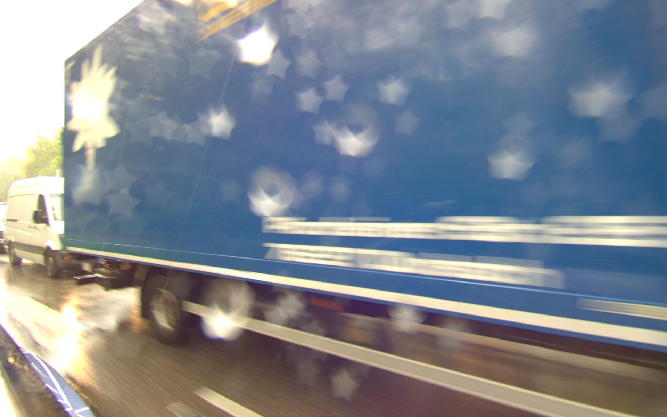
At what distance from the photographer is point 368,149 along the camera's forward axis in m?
2.14

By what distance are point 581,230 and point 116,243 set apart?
4657mm

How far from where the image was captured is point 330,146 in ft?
7.93

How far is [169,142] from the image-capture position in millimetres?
3568

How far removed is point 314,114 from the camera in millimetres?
2405

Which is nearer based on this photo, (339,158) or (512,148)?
(512,148)

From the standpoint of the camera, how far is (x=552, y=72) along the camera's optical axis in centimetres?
161

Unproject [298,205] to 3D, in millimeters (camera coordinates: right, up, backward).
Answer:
(-213, 15, -2484)

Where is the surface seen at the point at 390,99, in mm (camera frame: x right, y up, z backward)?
(366, 616, -2047)

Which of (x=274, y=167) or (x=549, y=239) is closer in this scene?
(x=549, y=239)

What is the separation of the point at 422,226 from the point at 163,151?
290 centimetres

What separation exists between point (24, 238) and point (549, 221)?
12.3m

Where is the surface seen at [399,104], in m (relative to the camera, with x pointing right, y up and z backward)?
(0.41, 0.58, -2.02)

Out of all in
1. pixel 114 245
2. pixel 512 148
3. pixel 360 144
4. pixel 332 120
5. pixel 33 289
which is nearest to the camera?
pixel 512 148

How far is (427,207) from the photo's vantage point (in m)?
1.97

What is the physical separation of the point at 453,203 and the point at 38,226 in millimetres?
10588

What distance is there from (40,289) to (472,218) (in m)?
10.8

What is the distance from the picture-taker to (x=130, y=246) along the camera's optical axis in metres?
4.13

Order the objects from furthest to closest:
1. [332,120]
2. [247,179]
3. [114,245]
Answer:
[114,245] > [247,179] > [332,120]

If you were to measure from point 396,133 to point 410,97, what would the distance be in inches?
8.2

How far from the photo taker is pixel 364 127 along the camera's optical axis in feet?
7.05

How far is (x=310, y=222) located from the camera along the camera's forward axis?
2.40 m

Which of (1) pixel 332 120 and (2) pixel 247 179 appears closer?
(1) pixel 332 120
